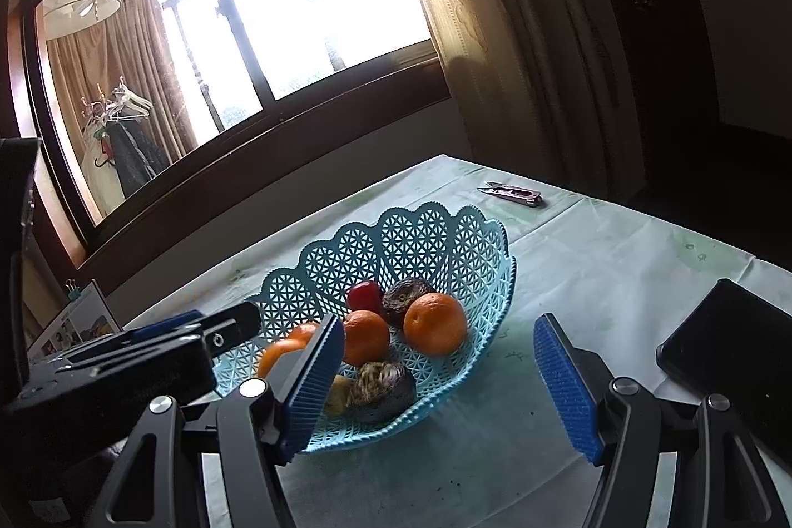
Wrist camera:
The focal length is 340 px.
Q: Suppose the blue lattice basket at (460,253) doesn't move. Would the pale green-patterned cloth at (478,497) have to travel farther from the camera or closer to the camera to reach it?
A: farther
Q: For the pale green-patterned cloth at (478,497) to reach the location of the orange at (435,324), what distances along the camera's left/right, up/down and forward/back are needed?
A: 20mm left, 69mm up and 67mm forward
Q: If someone dragged the pale green-patterned cloth at (478,497) to the red fruit at (367,294), would that drag bring the object closer to the camera or farther from it?
A: farther
Q: To get to the pale green-patterned cloth at (478,497), what vertical direction in the photo does the red fruit at (367,294) need to move in?
A: down
Q: Is the width of the orange at (435,324) too great for fingers that open to 63mm? Return a boolean.
A: false
Q: In the picture, does the path from the blue lattice basket at (460,253) to the pale green-patterned cloth at (478,497) go down or up?
A: down
